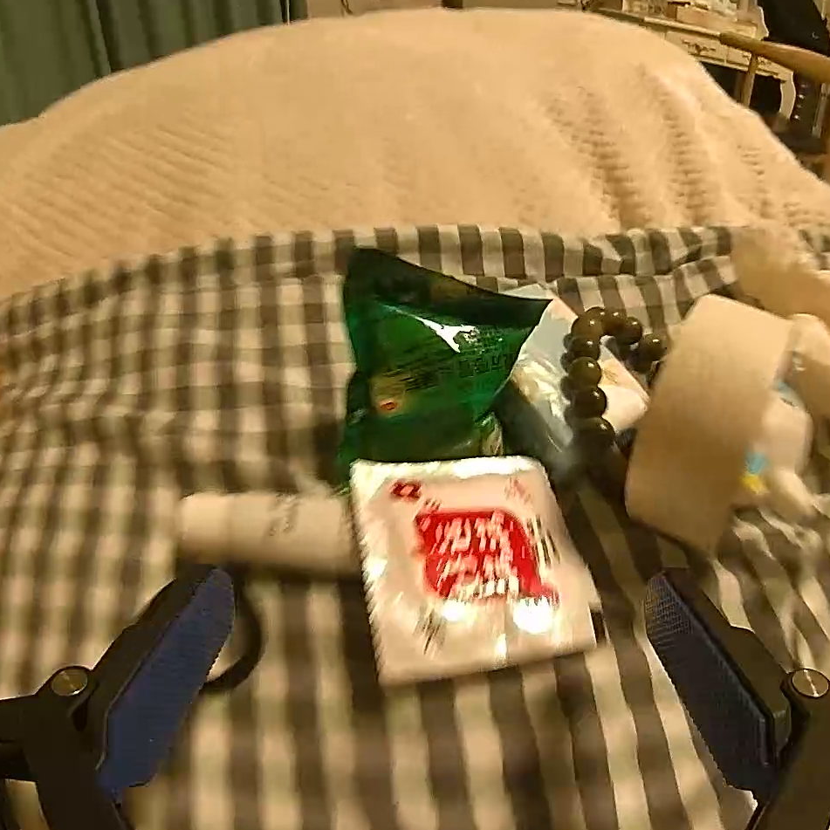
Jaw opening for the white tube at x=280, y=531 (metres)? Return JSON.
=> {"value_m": 0.021}
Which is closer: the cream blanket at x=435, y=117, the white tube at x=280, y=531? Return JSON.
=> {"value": "white tube"}
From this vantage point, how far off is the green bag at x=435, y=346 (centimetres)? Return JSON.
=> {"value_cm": 15.6}
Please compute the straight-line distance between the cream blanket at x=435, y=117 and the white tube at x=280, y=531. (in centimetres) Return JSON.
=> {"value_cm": 26.6}
